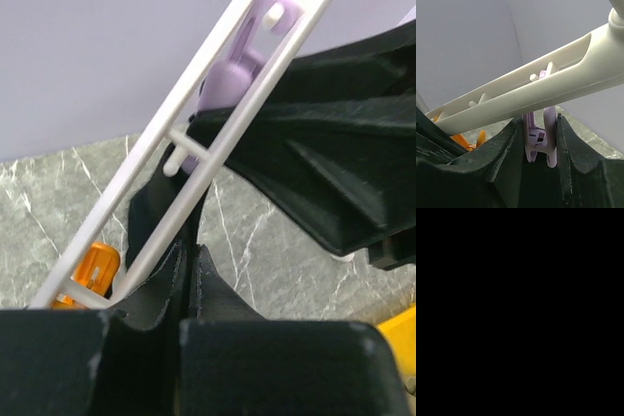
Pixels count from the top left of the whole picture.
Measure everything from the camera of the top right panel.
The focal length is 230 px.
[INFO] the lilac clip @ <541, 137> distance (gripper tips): 0.013 m
